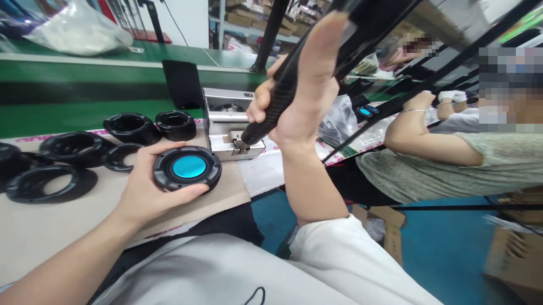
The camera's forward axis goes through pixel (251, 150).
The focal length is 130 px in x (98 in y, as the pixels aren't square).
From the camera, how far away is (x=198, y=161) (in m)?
0.183

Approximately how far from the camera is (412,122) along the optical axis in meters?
0.444

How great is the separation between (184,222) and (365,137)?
757mm

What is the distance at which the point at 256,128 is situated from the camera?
0.193 metres

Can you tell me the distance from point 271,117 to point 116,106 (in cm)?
83.9

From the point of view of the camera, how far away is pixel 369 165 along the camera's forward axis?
66.1cm

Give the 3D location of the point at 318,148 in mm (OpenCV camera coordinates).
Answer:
(246, -11, 486)

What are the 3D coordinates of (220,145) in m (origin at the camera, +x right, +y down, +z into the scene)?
(-0.066, -0.016, 0.290)

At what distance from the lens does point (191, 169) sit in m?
0.176

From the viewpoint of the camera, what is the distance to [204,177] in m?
0.169

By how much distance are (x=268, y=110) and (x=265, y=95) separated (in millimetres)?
22

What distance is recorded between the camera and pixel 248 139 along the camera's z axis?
0.702ft

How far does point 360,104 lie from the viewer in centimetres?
53.1

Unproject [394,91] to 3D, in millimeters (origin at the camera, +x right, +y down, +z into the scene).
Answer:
(1229, -673, 1133)

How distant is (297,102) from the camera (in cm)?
11.0

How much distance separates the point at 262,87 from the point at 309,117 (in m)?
0.067
